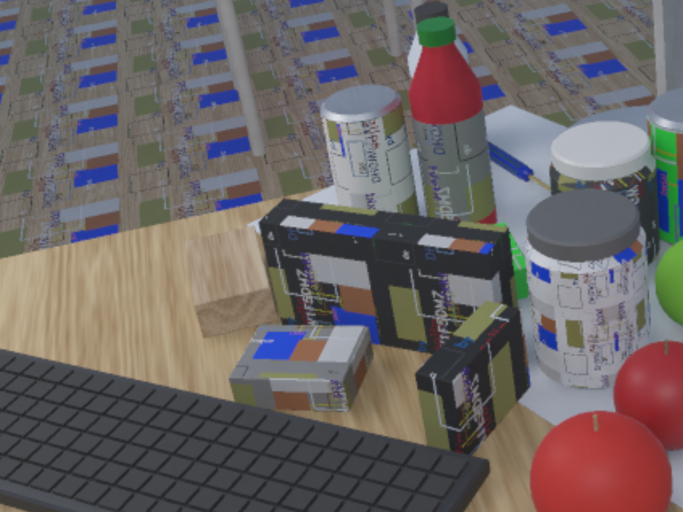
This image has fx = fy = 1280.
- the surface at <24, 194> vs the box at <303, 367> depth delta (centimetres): 185.0
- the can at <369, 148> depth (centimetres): 102.1
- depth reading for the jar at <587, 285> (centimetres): 80.9
